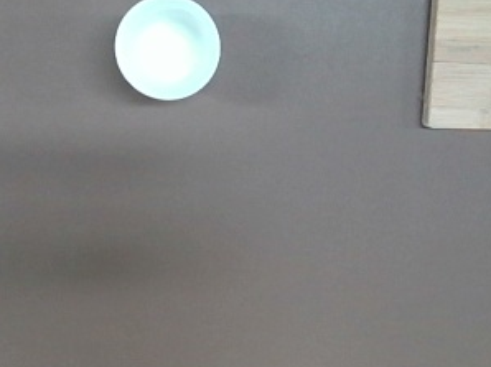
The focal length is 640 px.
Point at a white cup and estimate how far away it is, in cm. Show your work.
Location: (167, 45)
Opposite edges: (116, 46), (219, 46)
Span in the image = 219 - 116 = 103 px
True span ≈ 7.6 cm
Depth = focal length × true span / span in the image = 640 × 7.6 / 103 = 47.2 cm
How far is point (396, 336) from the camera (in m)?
0.582
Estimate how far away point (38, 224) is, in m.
0.576
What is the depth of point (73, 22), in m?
0.542
